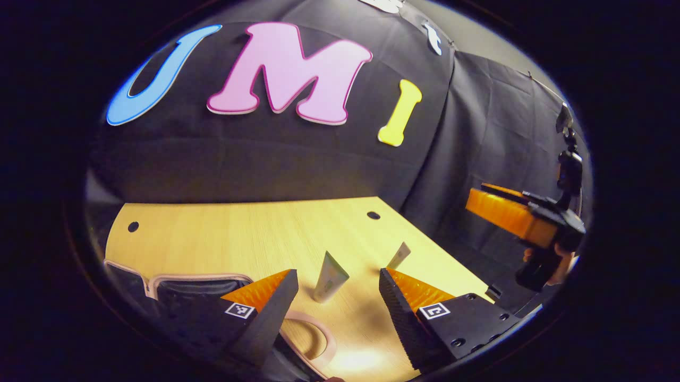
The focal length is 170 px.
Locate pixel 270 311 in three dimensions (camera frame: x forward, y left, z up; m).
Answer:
(0.072, 0.041, -0.079)

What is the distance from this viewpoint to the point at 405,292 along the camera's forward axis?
9.0cm

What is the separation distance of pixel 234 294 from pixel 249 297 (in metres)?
0.01

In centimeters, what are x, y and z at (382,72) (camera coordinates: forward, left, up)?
(37.6, -13.1, 41.7)

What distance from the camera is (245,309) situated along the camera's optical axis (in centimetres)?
6.1

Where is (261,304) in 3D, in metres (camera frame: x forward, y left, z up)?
(0.073, 0.047, -0.075)

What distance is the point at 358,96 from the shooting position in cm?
39.8

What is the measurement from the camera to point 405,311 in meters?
0.07

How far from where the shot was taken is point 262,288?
0.09 m

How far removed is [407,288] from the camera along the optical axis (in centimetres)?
9.4

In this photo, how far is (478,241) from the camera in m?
0.60

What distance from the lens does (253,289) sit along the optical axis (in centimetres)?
9.0

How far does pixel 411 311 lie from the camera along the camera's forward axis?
0.216ft
